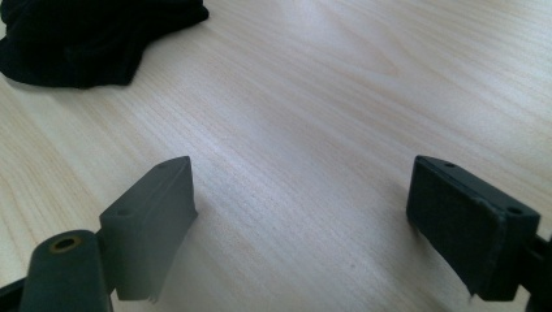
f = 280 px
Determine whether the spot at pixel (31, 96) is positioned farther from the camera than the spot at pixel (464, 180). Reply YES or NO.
YES.
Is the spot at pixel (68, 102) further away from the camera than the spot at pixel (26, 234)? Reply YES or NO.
YES.
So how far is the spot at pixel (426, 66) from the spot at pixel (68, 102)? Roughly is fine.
17 centimetres.
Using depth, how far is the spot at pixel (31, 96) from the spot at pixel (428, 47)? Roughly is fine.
20 centimetres.
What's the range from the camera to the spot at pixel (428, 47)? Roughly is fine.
14 centimetres.
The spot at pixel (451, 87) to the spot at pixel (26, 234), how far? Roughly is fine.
18 centimetres.
